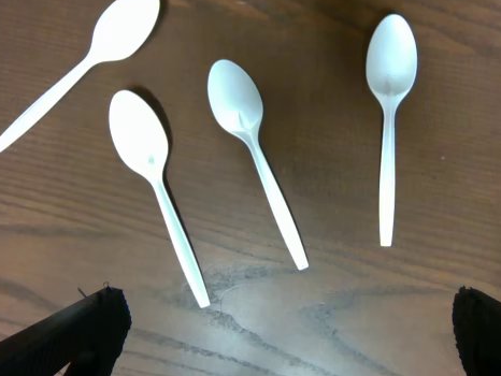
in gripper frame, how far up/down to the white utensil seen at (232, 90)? up by 21 millimeters
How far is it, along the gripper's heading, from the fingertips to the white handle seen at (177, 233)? about 148 millimeters
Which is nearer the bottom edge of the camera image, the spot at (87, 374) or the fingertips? the spot at (87, 374)
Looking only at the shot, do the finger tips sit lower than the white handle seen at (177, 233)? yes
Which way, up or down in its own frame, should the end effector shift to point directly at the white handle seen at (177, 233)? down
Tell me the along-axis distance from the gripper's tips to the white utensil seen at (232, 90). about 192 millimeters
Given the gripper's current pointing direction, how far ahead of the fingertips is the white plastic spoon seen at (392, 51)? about 200 millimeters
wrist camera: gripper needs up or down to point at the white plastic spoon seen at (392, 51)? up
